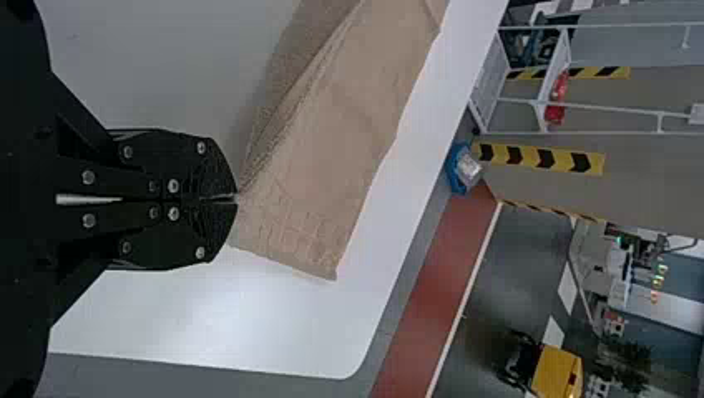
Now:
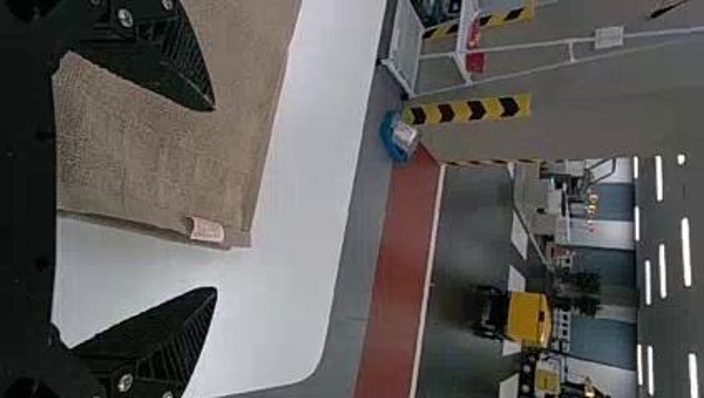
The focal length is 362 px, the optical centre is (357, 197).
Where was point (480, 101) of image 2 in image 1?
[551, 152]
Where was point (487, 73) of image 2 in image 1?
[564, 126]
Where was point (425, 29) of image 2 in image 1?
[511, 69]
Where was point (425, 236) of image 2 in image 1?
[467, 268]
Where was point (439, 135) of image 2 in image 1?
[502, 174]
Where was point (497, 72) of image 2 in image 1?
[575, 127]
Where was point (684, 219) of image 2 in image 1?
out of view
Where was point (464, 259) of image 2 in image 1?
[502, 299]
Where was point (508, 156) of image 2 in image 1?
[571, 210]
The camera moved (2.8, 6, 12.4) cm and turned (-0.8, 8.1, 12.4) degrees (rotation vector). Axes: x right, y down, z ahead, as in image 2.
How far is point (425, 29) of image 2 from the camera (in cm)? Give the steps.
In image 1: (511, 69)
Lens distortion: small
Corrected for the turn = (511, 69) rotated by (0.8, -8.1, -12.4) degrees = (425, 45)
Parallax in y = 45 - 29 = 16 px
Pixels from centre = 45 - 197 = -152 px
Depth = (focal length × move down - pixels from centre × move ahead) / parallax = (362 × 6 - (-152) × 12.4) / 16 = (2172 - (-1884.8)) / 16 = 4056.8 / 16 = 253.6 cm
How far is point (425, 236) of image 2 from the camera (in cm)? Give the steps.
In image 1: (467, 268)
Lens distortion: small
Corrected for the turn = (467, 268) rotated by (0.8, -8.1, -12.4) degrees = (425, 242)
Parallax in y = 242 - 236 = 6 px, too small to triangulate
Estimated depth ≈ 288.4 cm
